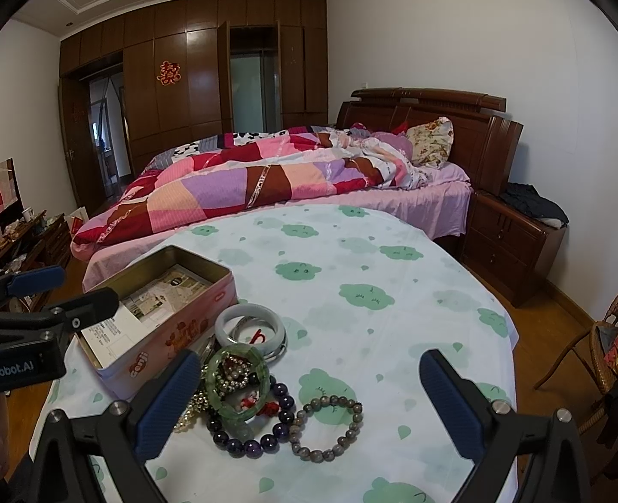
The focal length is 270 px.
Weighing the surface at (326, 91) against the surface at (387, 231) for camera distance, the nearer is the surface at (387, 231).
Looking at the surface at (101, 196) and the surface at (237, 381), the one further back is the surface at (101, 196).
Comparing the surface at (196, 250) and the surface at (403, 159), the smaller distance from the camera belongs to the surface at (196, 250).
